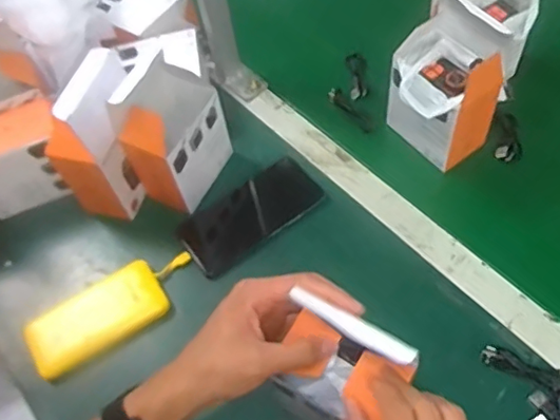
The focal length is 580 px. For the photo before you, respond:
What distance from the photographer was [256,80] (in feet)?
2.427

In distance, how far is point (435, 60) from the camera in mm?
617

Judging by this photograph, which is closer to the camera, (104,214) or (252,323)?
(252,323)

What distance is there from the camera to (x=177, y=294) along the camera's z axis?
0.601 metres

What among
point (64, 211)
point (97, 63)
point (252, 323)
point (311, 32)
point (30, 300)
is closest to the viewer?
point (252, 323)

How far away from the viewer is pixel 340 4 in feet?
2.672

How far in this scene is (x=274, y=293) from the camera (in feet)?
1.428

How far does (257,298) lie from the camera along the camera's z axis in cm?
43.8

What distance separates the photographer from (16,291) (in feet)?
2.011

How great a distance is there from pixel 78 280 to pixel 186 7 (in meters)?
0.377

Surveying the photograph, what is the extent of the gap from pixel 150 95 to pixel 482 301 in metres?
0.390

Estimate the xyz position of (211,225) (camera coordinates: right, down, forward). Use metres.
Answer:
(-0.082, 0.018, 0.697)

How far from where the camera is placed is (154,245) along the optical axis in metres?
0.639

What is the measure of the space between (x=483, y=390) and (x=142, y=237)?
0.378 metres

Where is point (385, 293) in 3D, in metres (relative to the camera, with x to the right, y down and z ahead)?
(0.107, 0.085, 0.597)

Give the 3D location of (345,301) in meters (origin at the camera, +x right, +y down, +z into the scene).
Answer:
(0.048, 0.067, 0.432)

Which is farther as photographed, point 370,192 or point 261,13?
point 261,13

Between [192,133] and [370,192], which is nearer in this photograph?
[192,133]

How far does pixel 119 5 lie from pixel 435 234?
0.488 m

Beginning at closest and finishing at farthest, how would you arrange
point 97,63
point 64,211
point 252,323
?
point 252,323 → point 97,63 → point 64,211

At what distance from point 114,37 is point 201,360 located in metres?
0.464

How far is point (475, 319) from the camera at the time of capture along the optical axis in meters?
0.562

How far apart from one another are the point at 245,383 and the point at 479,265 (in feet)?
0.947
